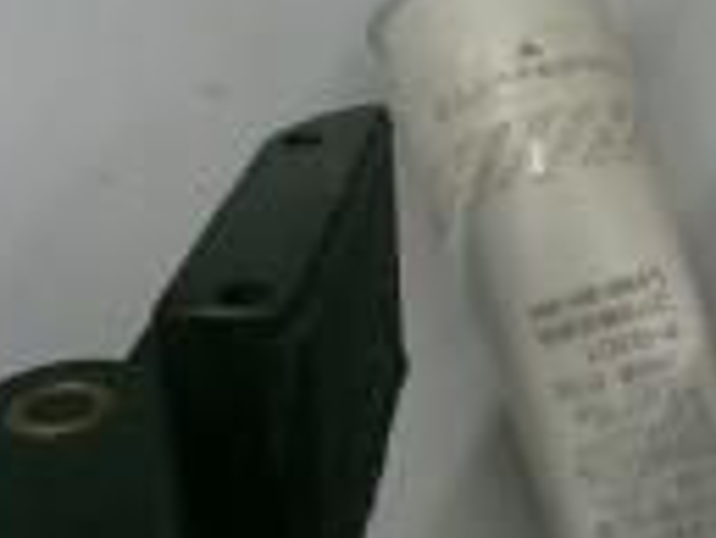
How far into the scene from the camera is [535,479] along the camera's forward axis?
113 mm

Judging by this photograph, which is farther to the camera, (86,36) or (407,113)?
(86,36)

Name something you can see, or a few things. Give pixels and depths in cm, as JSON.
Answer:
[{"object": "small white plastic tube", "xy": [613, 396], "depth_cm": 10.9}]

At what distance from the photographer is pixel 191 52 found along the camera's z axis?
150mm

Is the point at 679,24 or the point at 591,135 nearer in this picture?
the point at 591,135

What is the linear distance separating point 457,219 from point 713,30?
0.046m

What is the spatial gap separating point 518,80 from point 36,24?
0.066 m

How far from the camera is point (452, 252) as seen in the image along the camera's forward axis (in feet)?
0.398

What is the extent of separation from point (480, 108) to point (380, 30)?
0.059 ft

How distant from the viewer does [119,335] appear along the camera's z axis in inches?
5.55

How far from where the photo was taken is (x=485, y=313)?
11.7 centimetres

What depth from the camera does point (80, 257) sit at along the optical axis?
0.473 feet

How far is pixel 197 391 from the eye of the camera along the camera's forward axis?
0.078 m

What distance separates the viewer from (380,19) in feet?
0.418

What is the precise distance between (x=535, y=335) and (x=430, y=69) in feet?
0.097

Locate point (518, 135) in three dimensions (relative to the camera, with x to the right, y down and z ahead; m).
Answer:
(0.016, -0.013, 0.115)

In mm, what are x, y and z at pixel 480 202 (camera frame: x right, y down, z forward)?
(12, -6, 117)
